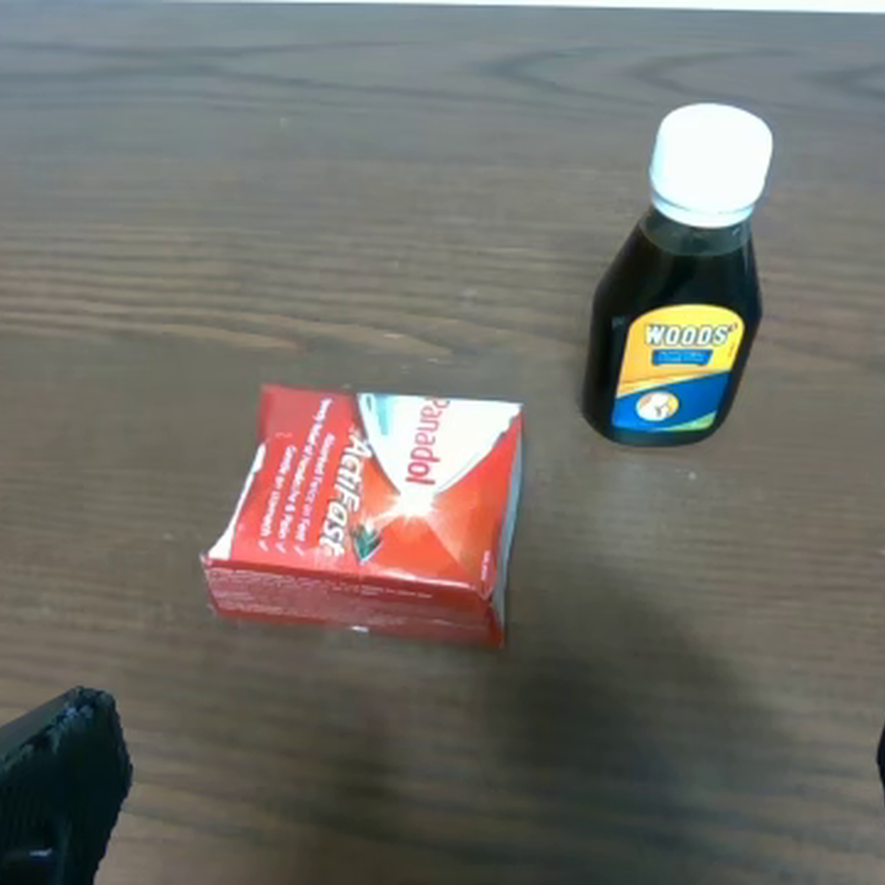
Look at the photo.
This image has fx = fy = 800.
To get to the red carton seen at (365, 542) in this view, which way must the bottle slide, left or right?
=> left
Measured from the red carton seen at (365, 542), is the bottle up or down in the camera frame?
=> up
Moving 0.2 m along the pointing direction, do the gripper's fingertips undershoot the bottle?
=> nope
